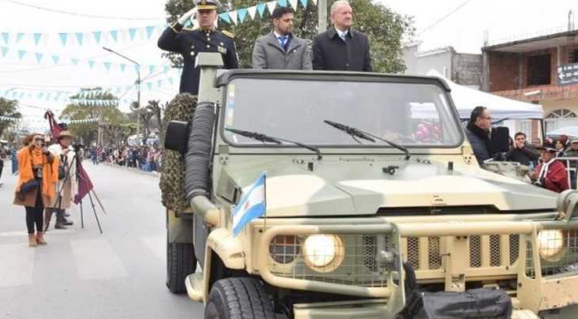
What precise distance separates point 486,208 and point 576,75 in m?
12.8

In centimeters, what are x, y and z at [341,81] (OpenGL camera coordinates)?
(34, 50, -440)

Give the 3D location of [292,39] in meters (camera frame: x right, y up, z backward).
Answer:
(0.03, 1.02, -5.82)

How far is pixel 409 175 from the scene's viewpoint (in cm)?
358

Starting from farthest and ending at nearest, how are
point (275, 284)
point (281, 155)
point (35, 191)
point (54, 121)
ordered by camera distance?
point (54, 121) → point (35, 191) → point (281, 155) → point (275, 284)

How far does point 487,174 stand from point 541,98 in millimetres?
24535

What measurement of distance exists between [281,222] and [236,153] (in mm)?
1259

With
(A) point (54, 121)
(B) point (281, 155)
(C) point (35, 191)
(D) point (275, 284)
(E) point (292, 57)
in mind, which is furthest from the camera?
(A) point (54, 121)

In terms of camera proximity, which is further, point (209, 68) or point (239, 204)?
point (209, 68)

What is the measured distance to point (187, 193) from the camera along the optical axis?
4.18 meters

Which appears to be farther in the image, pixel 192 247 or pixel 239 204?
pixel 192 247

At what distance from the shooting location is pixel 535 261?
2968mm

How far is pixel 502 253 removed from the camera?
303 cm

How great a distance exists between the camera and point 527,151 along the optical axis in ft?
30.0

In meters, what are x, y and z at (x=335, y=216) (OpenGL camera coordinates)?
(0.21, -0.25, -3.02)

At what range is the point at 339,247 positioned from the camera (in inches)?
114

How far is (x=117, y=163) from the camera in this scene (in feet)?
185

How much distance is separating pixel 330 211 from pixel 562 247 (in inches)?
44.8

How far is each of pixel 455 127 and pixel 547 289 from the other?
168cm

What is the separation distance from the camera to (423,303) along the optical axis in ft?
9.10

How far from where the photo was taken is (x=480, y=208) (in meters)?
3.24

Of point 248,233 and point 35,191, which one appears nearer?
point 248,233

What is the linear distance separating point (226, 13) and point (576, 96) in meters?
16.1
